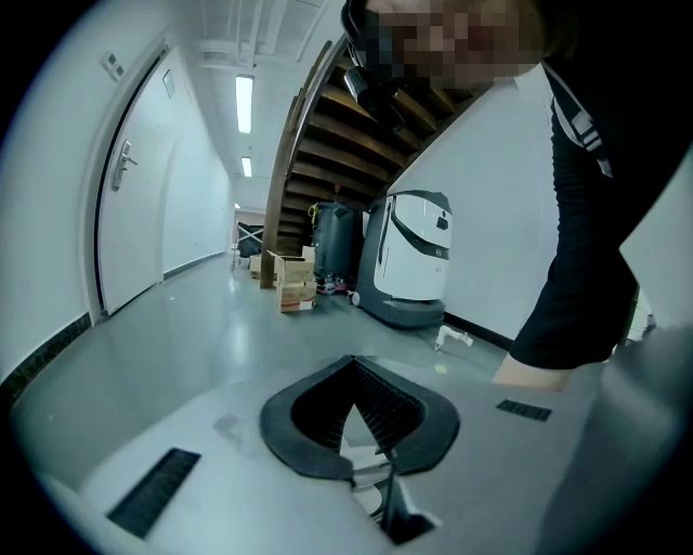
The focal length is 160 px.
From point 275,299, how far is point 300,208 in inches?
54.13

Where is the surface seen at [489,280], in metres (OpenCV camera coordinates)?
(1.167, 0.023, 1.122)

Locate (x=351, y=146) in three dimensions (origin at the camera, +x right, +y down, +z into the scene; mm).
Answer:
(7, -1420, 1491)

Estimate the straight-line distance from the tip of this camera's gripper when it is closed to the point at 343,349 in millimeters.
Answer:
846

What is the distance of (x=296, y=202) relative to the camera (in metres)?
2.097

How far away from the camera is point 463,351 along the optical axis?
92.1 cm

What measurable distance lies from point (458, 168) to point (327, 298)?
1958 mm

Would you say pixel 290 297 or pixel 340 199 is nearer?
pixel 290 297

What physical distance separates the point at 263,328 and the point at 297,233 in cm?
214.1

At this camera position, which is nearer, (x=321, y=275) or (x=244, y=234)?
(x=321, y=275)

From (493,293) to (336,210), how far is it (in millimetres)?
1757

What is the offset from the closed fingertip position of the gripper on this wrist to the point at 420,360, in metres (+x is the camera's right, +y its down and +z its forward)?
(0.390, 0.420, 0.717)

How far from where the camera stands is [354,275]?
207.6cm

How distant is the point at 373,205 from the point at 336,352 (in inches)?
52.46

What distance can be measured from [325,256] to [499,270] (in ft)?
5.680

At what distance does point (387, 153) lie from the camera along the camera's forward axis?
157.8 centimetres

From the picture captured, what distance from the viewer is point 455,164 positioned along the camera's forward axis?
1322 millimetres

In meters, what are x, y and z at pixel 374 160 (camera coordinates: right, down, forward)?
(0.284, -1.420, 1.725)

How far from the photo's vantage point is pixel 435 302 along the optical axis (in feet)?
4.221

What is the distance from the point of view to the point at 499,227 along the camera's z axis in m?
1.045

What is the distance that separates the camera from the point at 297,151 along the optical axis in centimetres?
138.0

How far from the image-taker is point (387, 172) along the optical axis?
1.910 m

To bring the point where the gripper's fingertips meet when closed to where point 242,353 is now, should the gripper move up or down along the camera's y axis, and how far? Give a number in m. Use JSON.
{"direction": "down", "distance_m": 0.326}

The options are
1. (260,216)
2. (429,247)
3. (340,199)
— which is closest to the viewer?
(429,247)

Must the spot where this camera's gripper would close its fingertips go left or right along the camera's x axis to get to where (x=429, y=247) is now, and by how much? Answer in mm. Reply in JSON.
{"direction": "right", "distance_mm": 573}

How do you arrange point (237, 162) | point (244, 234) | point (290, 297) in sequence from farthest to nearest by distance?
point (237, 162) → point (244, 234) → point (290, 297)

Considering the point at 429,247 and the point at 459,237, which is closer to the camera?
the point at 429,247
